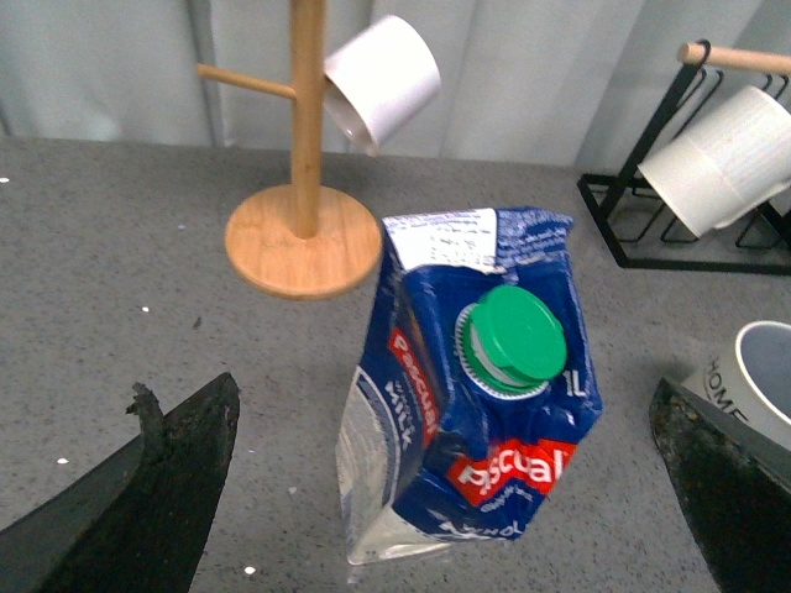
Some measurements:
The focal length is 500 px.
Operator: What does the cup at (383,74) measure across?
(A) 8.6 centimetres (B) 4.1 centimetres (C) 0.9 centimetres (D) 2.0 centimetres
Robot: (A)
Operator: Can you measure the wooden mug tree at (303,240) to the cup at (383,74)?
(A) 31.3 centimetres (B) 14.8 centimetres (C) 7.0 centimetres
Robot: (B)
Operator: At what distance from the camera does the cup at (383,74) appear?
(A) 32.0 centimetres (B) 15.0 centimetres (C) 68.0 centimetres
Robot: (A)
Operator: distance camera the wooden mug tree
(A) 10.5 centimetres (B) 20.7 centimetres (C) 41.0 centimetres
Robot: (C)
